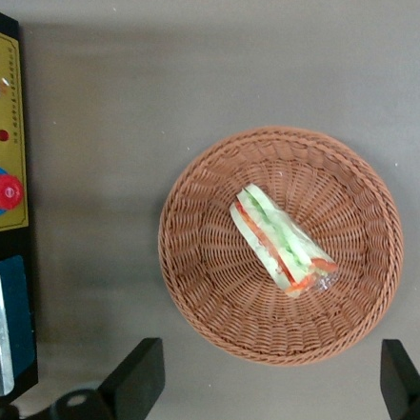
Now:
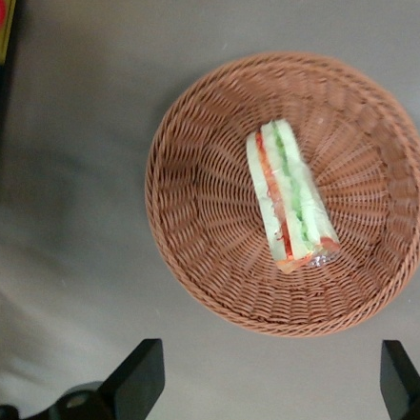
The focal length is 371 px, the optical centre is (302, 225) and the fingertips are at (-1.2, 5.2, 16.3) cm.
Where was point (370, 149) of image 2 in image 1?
[328, 179]
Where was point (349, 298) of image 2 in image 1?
[361, 305]
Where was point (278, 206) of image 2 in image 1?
[270, 248]
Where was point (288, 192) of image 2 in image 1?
[273, 235]
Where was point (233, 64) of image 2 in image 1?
[199, 158]
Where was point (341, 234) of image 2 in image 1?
[334, 255]
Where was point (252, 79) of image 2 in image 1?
[216, 164]
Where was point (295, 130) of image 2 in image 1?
[264, 188]
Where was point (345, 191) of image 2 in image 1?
[322, 219]
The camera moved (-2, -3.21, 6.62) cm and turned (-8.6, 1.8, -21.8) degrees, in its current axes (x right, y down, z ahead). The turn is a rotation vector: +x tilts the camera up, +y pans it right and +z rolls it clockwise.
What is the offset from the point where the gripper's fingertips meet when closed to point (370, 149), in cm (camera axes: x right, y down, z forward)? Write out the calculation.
In image 1: (328, 179)
Lens distortion: small
Corrected for the turn = (328, 179) rotated by (8.6, -1.8, 21.8) degrees = (343, 134)
Disparity in x = 343 − 370 = -27 px
Pixels from centre = 343 − 302 = 41 px
Depth = (focal length × move right − pixels from centre × move ahead) ÷ disparity = (371 × (-2) − 41 × 6.62) ÷ (-27) = (-742 − 271.42) ÷ (-27) = -1013.42 ÷ (-27) = 37.5 cm
Right of the camera = (x − centre x) × depth ÷ focal length = (370 − 302) × 37.5 ÷ 371 = 6.9 cm
Down from the camera = (y − centre y) × depth ÷ focal length = (149 − 225) × 37.5 ÷ 371 = -7.7 cm
From the fingertips = (right, down, depth) − fingertips = (6.9, -7.7, 37.5) − (-1.2, 5.2, 16.3) = (8.1, -12.9, 21.2) cm
Between the fingers? no
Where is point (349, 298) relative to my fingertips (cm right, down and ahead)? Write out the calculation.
In image 1: (361, 305)
Lens distortion: small
Corrected for the turn = (361, 305) rotated by (8.6, -1.8, 21.8) degrees = (325, 263)
Disparity in y = 263 − 298 = -35 px
Pixels from centre = 263 − 225 = 38 px
Depth = (focal length × move down − pixels from centre × move ahead) ÷ disparity = (371 × (-3.21) − 38 × 6.62) ÷ (-35) = (-1190.91 − 251.56) ÷ (-35) = -1442.47 ÷ (-35) = 41.2 cm
Right of the camera = (x − centre x) × depth ÷ focal length = (349 − 302) × 41.2 ÷ 371 = 5.2 cm
Down from the camera = (y − centre y) × depth ÷ focal length = (298 − 225) × 41.2 ÷ 371 = 8.1 cm
From the fingertips = (right, down, depth) − fingertips = (5.2, 8.1, 41.2) − (-1.2, 5.2, 16.3) = (6.4, 2.9, 24.9) cm
Between the fingers? no
